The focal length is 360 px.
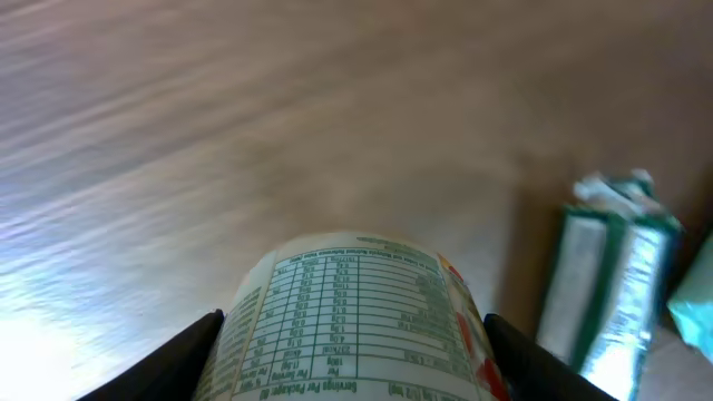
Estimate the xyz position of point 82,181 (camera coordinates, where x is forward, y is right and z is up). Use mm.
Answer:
(141, -107, 7)

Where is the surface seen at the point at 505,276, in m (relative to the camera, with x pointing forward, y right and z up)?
(0.166, 0.070, -0.036)

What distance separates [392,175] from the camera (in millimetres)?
160

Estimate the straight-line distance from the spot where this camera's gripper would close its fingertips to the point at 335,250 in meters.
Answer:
0.026

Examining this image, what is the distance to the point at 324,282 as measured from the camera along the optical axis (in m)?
0.075

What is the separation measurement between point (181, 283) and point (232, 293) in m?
0.021

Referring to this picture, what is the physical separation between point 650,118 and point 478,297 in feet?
0.416

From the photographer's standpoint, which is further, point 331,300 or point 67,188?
point 67,188

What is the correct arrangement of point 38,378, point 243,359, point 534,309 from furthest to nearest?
point 534,309
point 38,378
point 243,359

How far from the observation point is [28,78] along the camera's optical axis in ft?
0.456

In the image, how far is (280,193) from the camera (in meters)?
0.152

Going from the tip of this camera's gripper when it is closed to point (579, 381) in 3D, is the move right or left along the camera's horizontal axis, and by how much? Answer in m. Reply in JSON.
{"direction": "right", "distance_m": 0.039}

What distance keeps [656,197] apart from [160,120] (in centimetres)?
23.4

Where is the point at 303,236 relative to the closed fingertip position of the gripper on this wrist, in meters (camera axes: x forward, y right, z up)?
(0.058, -0.021, 0.019)

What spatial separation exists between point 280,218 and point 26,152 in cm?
10.0

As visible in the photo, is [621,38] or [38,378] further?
[621,38]

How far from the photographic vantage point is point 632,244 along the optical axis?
0.146m

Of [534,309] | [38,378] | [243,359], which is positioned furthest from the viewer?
[534,309]

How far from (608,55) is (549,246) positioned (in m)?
0.100

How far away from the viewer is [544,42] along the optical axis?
0.567ft

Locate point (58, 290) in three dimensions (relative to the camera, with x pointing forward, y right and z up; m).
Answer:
(0.139, -0.114, -0.035)

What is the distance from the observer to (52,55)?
0.461 ft

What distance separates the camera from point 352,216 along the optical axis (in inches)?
6.16

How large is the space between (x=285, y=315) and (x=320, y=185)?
9.0 cm

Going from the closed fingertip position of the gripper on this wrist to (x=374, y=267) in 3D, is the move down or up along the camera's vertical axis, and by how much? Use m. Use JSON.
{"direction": "up", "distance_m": 0.020}

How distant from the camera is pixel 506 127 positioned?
168 millimetres

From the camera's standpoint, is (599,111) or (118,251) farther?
(599,111)
